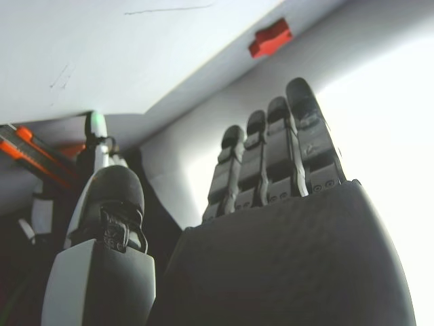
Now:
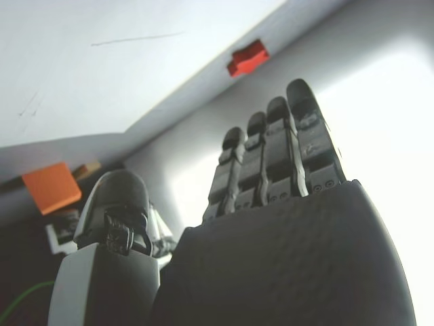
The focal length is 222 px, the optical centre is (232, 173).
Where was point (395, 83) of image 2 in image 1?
[422, 68]
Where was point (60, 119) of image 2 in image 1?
[87, 94]
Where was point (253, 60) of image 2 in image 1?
[275, 41]
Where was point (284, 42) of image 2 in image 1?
[307, 23]
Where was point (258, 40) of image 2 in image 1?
[283, 18]
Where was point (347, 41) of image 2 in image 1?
[374, 22]
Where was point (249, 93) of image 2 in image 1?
[269, 77]
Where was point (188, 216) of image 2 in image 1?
[202, 201]
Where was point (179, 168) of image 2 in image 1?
[195, 153]
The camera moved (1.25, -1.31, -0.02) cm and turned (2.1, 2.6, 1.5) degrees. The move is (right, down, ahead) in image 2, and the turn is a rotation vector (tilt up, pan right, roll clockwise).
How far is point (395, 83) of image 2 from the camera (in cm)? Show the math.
Match in image 1: (422, 68)
Lens distortion: small
Without the rotation = (422, 68) rotated by (-2.1, -2.6, -1.5) degrees = (400, 77)
Disparity in y = 77 − 83 = -6 px, too small to triangulate
Depth ≈ 37.6 cm
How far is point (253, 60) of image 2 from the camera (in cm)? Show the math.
Match in image 1: (275, 41)
Lens distortion: small
Without the rotation = (275, 41) rotated by (-2.1, -2.6, -1.5) degrees = (261, 52)
Disparity in x = 261 − 253 = 8 px, too small to triangulate
Depth ≈ 32.5 cm
